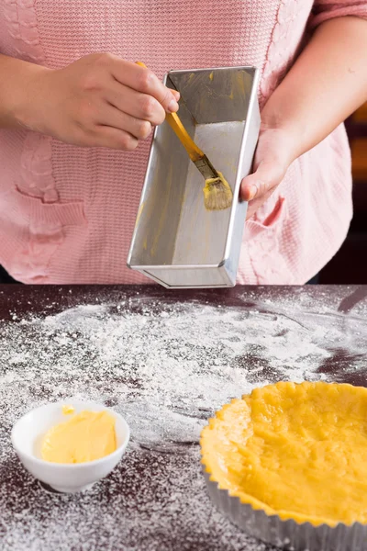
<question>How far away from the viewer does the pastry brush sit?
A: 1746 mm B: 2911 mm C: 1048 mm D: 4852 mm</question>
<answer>C</answer>
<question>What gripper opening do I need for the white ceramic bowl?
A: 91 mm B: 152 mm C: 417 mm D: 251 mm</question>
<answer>A</answer>
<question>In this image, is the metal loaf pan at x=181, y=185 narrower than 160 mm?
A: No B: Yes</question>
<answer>B</answer>
